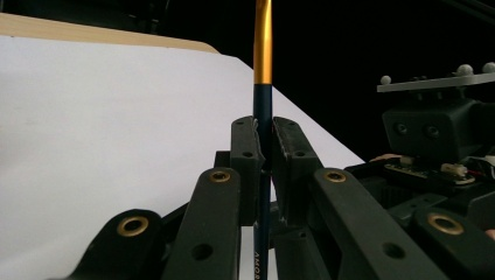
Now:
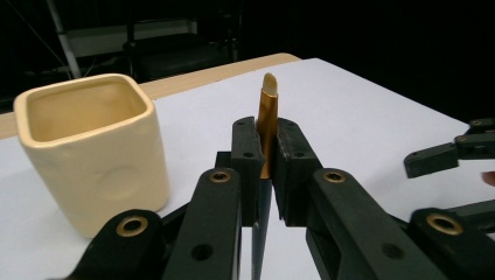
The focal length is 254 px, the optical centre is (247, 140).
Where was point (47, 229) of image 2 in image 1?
out of view
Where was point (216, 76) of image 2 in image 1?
[119, 40]
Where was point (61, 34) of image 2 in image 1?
out of view
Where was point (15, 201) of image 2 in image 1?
out of view
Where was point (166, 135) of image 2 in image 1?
[12, 87]
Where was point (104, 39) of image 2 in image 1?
out of view
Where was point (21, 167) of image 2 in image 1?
out of view
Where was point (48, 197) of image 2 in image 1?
out of view
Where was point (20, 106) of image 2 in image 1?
out of view
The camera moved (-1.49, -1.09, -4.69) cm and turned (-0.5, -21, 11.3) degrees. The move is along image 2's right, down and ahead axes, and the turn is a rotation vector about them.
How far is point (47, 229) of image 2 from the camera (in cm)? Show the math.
Same point in image 1: out of view, so can't triangulate
Depth ≈ 22.2 cm
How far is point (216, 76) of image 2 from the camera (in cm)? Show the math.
Same point in image 1: (119, 40)
Lens distortion: small
Without the rotation = (119, 40) rotated by (0.5, 21, -11.3) degrees = (206, 64)
Disparity in y = 64 − 76 = -12 px
Pixels from centre = 64 − 140 = -76 px
Depth = (focal length × move down − pixels from centre × move ahead) / disparity = (254 × (-1.09) − (-76) × (-4.69)) / (-12) = (-276.86 − 356.44) / (-12) = -633.3 / (-12) = 52.8 cm
